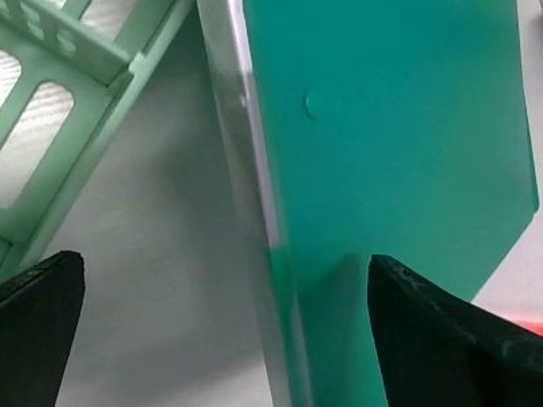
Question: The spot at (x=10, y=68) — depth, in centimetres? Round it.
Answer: 21 cm

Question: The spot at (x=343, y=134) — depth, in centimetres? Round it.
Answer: 15 cm

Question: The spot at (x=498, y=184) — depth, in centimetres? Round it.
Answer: 25 cm

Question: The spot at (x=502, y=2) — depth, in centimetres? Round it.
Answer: 24 cm

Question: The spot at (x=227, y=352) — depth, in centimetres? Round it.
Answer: 26 cm

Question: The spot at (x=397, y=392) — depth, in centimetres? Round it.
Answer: 12 cm

